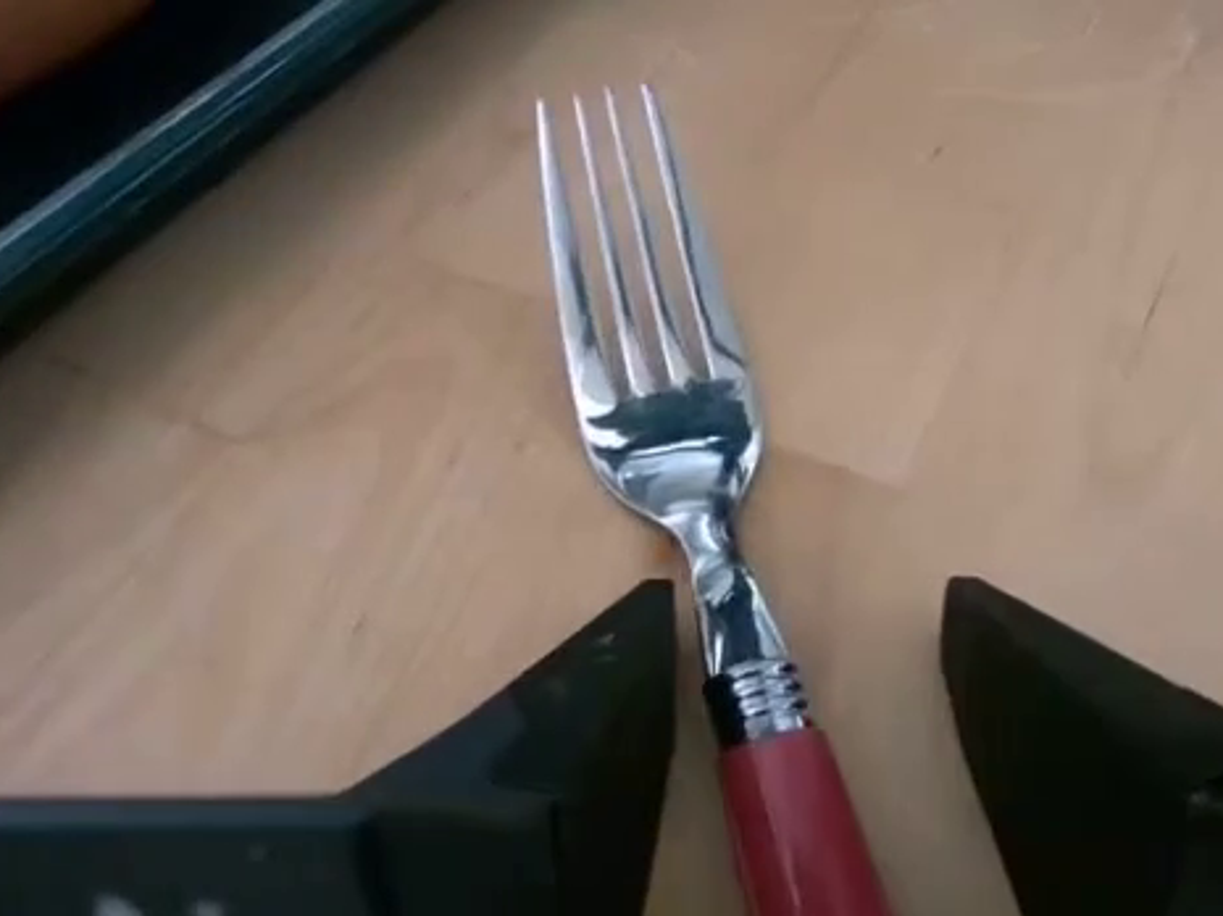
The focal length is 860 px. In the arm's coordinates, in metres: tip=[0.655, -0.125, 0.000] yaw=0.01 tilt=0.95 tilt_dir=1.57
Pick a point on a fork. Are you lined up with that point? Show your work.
Fork: pixel (674, 435)
Spot straight below the gripper: (809, 634)
Offset right in the picture: about -0.018 m
Offset up in the picture: about 0.026 m
Picture right, in the arm's axes = (cos(yaw), sin(yaw)) = (cos(0.01), sin(0.01)) = (1.000, 0.010)
Picture up, in the arm's axes = (-sin(yaw), cos(yaw)) = (-0.010, 1.000)
Move = offset right * picture right + offset up * picture up = -0.018 * (1.000, 0.010) + 0.026 * (-0.010, 1.000) = (-0.018, 0.026) m
Goal = tip + move = (0.655, -0.125) + (-0.018, 0.026) = (0.637, -0.099) m
Distance to move = sqrt((-0.018)^2 + 0.026^2) = 0.032 m
Lined up (within 0.02 m)? 0.032 >= 0.02, so no
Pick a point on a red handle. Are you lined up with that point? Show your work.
Red handle: pixel (803, 817)
Spot straight below the gripper: (809, 634)
Offset right in the picture: about -0.002 m
Offset up in the picture: about -0.024 m
Picture right, in the arm's axes = (cos(yaw), sin(yaw)) = (cos(0.01), sin(0.01)) = (1.000, 0.010)
Picture up, in the arm's axes = (-sin(yaw), cos(yaw)) = (-0.010, 1.000)
Move = offset right * picture right + offset up * picture up = -0.002 * (1.000, 0.010) + (-0.024) * (-0.010, 1.000) = (-0.002, -0.024) m
Goal = tip + move = (0.655, -0.125) + (-0.002, -0.024) = (0.653, -0.149) m
Distance to move = sqrt((-0.002)^2 + (-0.024)^2) = 0.024 m
Lined up (within 0.02 m)? 0.024 >= 0.02, so no
